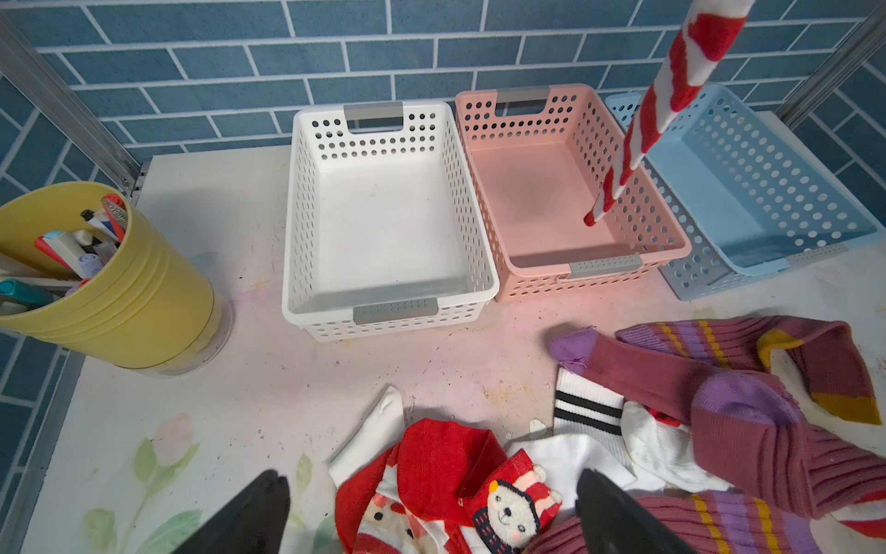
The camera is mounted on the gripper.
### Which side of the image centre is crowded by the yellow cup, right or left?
left

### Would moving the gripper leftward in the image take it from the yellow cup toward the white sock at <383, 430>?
no

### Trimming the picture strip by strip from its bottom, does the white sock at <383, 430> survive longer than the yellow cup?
no

